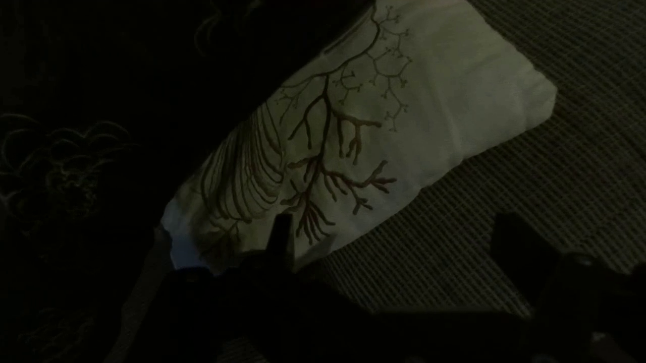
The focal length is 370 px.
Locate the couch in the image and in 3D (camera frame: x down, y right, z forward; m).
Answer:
[554, 166], at (-0.013, 0.174, 0.281)

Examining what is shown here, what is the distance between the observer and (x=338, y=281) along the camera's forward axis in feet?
1.099

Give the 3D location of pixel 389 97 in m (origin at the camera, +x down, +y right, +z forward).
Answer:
(-0.064, 0.048, 0.274)

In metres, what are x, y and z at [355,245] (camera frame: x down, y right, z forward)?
(0.056, 0.027, 0.333)

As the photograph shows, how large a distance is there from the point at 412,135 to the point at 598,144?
13.9 centimetres

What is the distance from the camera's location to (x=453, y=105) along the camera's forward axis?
265 mm

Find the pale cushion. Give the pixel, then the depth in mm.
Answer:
(428, 101), 268 mm

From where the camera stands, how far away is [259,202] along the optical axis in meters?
0.326

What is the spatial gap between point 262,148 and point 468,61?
178mm

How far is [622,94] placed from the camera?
27.9 centimetres

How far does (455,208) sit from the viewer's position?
0.302m

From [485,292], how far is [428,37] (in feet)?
0.641

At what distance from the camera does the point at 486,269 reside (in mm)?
281

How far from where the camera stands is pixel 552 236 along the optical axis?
0.890ft

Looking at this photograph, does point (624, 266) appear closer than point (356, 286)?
Yes

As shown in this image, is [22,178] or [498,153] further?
[498,153]

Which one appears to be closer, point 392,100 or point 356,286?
point 392,100

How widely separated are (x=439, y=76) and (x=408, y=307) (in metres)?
0.180

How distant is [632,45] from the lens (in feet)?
0.922
